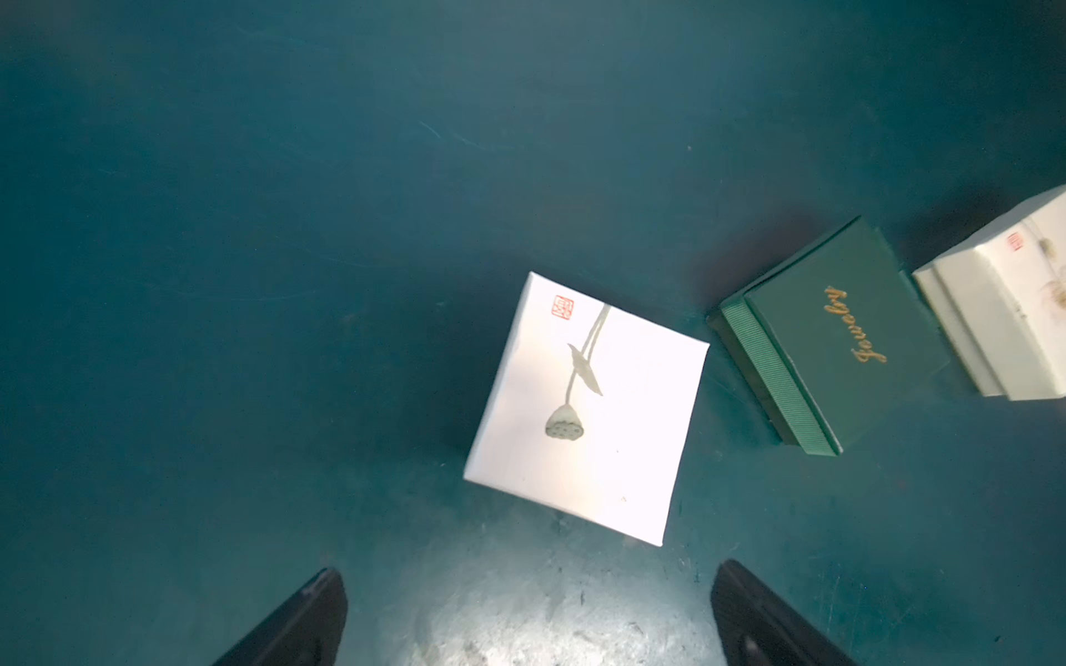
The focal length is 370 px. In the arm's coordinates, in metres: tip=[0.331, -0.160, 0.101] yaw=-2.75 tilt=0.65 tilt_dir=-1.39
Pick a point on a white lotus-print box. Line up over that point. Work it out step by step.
White lotus-print box: at (588, 409)
Spot straight below the gripper: (499, 492)
Offset right in the image ≈ 0.035 m
Offset up in the image ≈ 0.037 m
Image right, in the arm's axes = (cos(yaw), sin(yaw)) = (cos(-2.75), sin(-2.75)) = (-0.924, -0.382)
Image up, in the arm's axes = (-sin(yaw), cos(yaw)) = (0.382, -0.924)
Move = offset right * image right + offset up * image up = 0.035 * (-0.924, -0.382) + 0.037 * (0.382, -0.924) = (-0.018, -0.048) m
New position = tip + move = (0.331, -0.160) + (-0.018, -0.048) = (0.313, -0.208) m
Distance to move = sqrt((-0.018)^2 + (-0.048)^2) = 0.051 m
Lined up before the move (within 0.02 m)? 0.051 >= 0.02, so no
